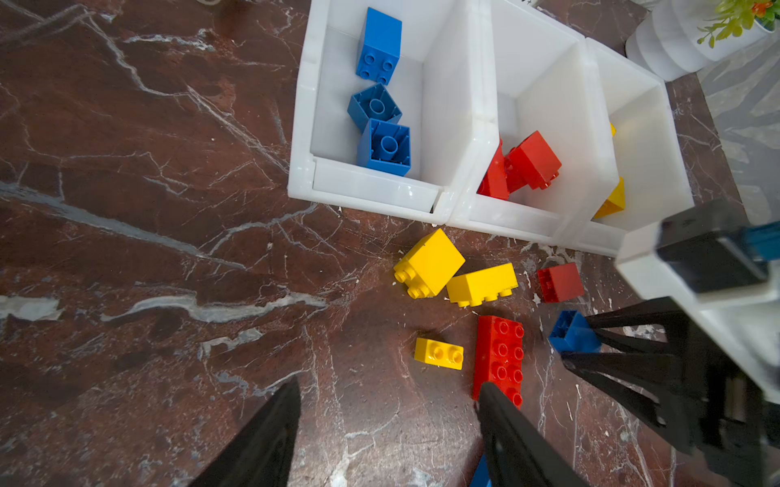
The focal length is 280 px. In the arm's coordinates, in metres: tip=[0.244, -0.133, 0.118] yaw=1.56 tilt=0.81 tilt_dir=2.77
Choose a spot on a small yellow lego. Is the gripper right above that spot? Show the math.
Small yellow lego: pixel (434, 352)
Spot straight below the gripper: (330, 362)
Offset right in the image ≈ 0.070 m
Offset up in the image ≈ 0.006 m
Image right, in the arm's axes = (cos(yaw), sin(yaw)) = (cos(1.56), sin(1.56)) = (0.011, 1.000)
Image up, in the arm's axes = (-sin(yaw), cos(yaw)) = (-1.000, 0.011)
Move = offset right · image right + offset up · image up = 0.070 · (0.011, 1.000) + 0.006 · (-1.000, 0.011) = (-0.005, 0.070) m
Goal = tip + move = (0.244, -0.133) + (-0.005, 0.070) = (0.239, -0.063) m
Distance to move = √((-0.005)² + 0.070²) = 0.070 m
Lined up (within 0.02 m)? 0.070 ≥ 0.02, so no
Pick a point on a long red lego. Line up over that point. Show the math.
Long red lego: pixel (499, 333)
Spot straight below the gripper: (330, 362)
Offset right in the image ≈ 0.132 m
Offset up in the image ≈ 0.016 m
Image right, in the arm's axes = (cos(yaw), sin(yaw)) = (cos(1.56), sin(1.56)) = (0.011, 1.000)
Image up, in the arm's axes = (-sin(yaw), cos(yaw)) = (-1.000, 0.011)
Move = offset right · image right + offset up · image up = 0.132 · (0.011, 1.000) + 0.016 · (-1.000, 0.011) = (-0.015, 0.132) m
Goal = tip + move = (0.244, -0.133) + (-0.015, 0.132) = (0.229, -0.001) m
Distance to move = √((-0.015)² + 0.132²) = 0.133 m
Already lined up (within 0.02 m)? 0.133 ≥ 0.02, so no
